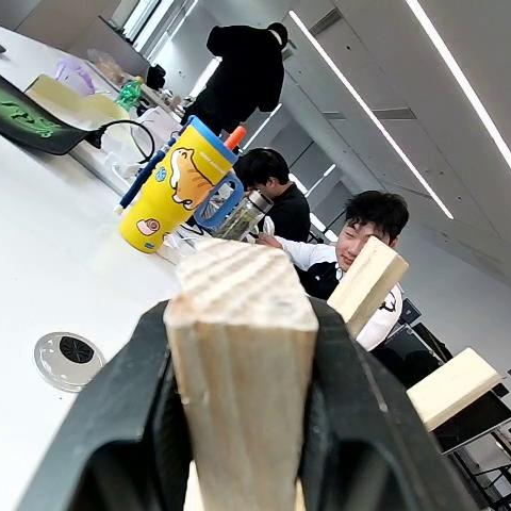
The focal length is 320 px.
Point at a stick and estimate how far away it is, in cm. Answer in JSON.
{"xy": [240, 319], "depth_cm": 5.8}
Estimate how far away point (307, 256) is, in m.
1.28
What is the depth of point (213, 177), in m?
0.47
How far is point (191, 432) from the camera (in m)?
0.07
